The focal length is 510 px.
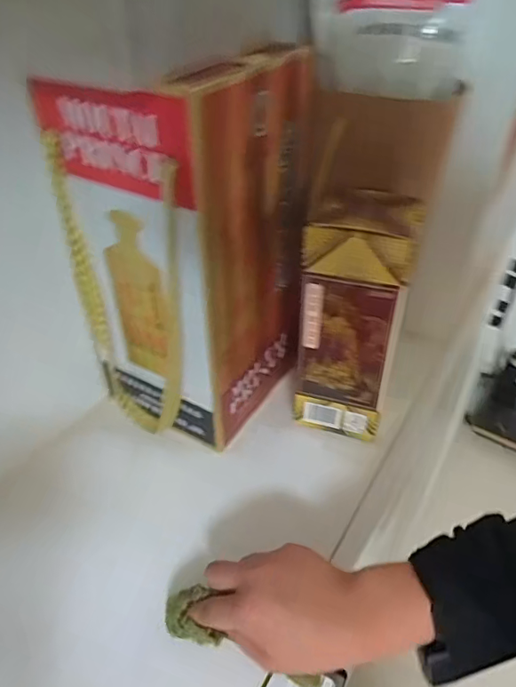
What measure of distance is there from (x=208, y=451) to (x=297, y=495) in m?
0.10

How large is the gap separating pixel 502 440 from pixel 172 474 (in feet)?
4.52

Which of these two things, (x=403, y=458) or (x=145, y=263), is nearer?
(x=145, y=263)

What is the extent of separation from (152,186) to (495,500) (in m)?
1.47

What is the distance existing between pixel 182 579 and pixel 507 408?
4.790ft

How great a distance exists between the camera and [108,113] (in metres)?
0.34

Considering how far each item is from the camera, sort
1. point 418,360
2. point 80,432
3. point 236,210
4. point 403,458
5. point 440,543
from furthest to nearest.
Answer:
point 418,360 → point 403,458 → point 80,432 → point 236,210 → point 440,543

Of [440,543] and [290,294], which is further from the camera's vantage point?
[290,294]

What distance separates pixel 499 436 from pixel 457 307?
3.441 feet

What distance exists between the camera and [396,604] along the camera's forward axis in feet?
1.08

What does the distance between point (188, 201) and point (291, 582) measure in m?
0.27

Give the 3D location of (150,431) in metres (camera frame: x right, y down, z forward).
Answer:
(-0.106, 0.087, 0.508)

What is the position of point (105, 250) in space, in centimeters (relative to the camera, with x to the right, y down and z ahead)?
(-12.5, -7.6, 42.2)

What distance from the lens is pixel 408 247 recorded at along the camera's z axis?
383 mm

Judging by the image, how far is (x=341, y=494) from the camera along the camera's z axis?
18.92 inches

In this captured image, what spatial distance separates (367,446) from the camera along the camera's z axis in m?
0.50

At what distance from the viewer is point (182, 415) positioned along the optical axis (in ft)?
1.65

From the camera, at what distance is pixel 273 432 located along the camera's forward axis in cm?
52.4

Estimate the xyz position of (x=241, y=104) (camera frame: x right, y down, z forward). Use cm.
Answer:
(-1.1, -15.2, 32.8)

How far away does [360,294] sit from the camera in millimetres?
415

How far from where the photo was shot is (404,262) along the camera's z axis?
0.39 meters

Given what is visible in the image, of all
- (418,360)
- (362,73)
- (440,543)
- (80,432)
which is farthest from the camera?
(418,360)

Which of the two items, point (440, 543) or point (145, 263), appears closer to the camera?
point (440, 543)
